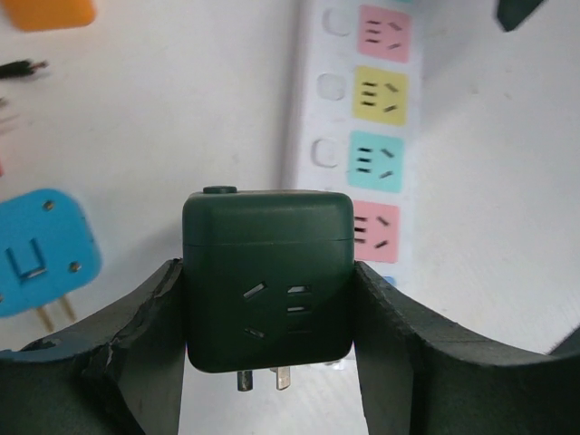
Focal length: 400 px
the spot at pixel (494, 142) z-depth: 30.4 cm
the spot at pixel (310, 258) distance to camera: 12.7 cm
real distance the spot at pixel (494, 142) to the spot at pixel (94, 217): 28.8 cm
distance camera to the spot at pixel (406, 291): 23.1 cm
the spot at pixel (94, 217) depth estimate: 23.1 cm
the spot at pixel (43, 94) z-depth: 23.5 cm
the spot at pixel (232, 139) distance from viewpoint: 25.9 cm
estimated 3D distance, the spot at pixel (43, 94) to the spot at pixel (232, 139): 11.8 cm
